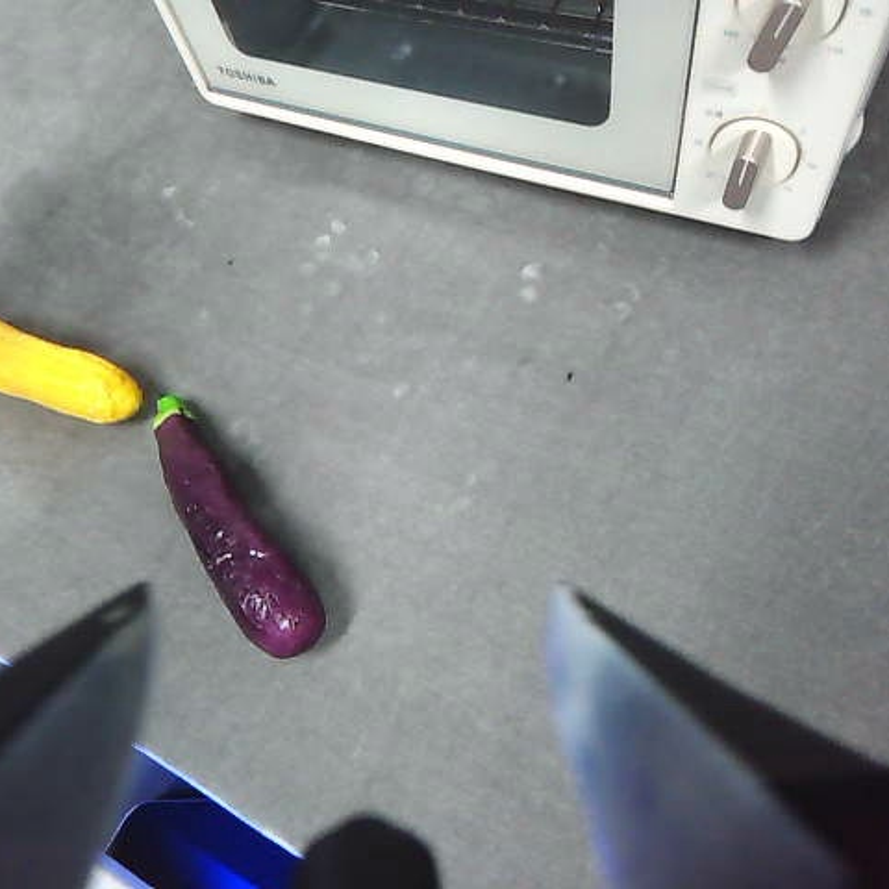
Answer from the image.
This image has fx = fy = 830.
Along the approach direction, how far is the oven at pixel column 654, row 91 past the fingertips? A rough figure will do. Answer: 11 in
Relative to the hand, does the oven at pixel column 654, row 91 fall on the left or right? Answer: Right
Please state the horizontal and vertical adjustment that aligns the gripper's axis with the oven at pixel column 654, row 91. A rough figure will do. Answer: 5 in right; 3 in up
